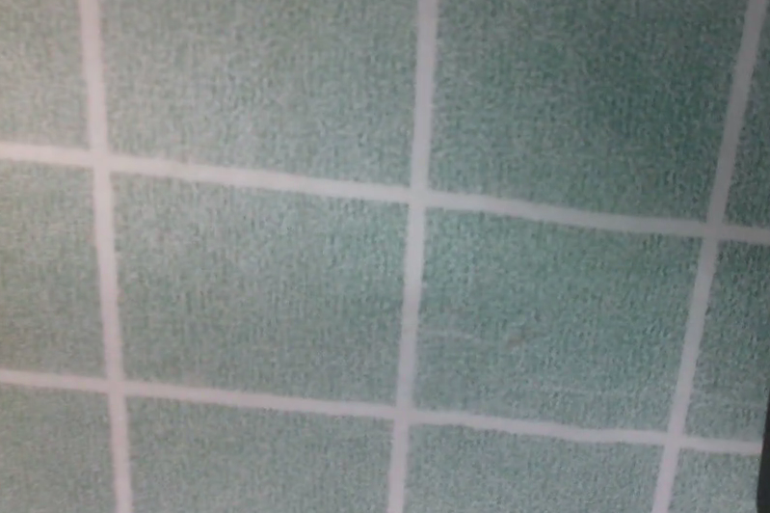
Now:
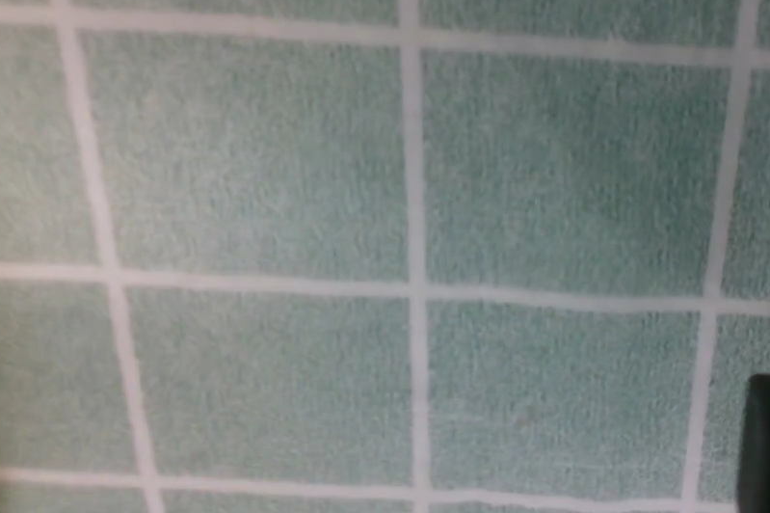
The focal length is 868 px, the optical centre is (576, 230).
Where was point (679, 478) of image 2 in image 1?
[668, 410]
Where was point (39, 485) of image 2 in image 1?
[0, 386]
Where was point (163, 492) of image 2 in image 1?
[128, 399]
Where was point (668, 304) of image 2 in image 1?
[668, 226]
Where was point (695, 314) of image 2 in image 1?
[697, 240]
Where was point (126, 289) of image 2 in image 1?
[113, 176]
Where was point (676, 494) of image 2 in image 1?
[662, 426]
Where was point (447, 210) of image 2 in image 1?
[455, 114]
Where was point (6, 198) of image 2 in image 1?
out of view
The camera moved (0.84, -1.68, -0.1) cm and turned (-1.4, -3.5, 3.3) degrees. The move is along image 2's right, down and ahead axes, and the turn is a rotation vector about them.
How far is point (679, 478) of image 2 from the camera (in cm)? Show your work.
Same point in image 1: (668, 410)
Lens distortion: small
With the camera's turn undone = (668, 410) rotated by (1.4, 3.5, -3.3) degrees = (731, 382)
Parallax in y = 382 - 478 = -96 px
Pixels from centre = 382 - 230 = 152 px
Depth = (focal length · move down - pixels from centre · move ahead) / parallax = (868 · (-1.68) - 152 · (-0.1)) / (-96) = (-1458.24 - (-15.2)) / (-96) = -1443.04 / (-96) = 15.0 cm
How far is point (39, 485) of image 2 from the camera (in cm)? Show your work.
Same point in image 1: (0, 386)
Lens distortion: small
With the camera's turn undone = (0, 386) rotated by (1.4, 3.5, -3.3) degrees = (85, 389)
Parallax in y = 389 - 485 = -96 px
Pixels from centre = 389 - 230 = 159 px
Depth = (focal length · move down - pixels from centre · move ahead) / parallax = (868 · (-1.68) - 159 · (-0.1)) / (-96) = (-1458.24 - (-15.9)) / (-96) = -1442.34 / (-96) = 15.0 cm
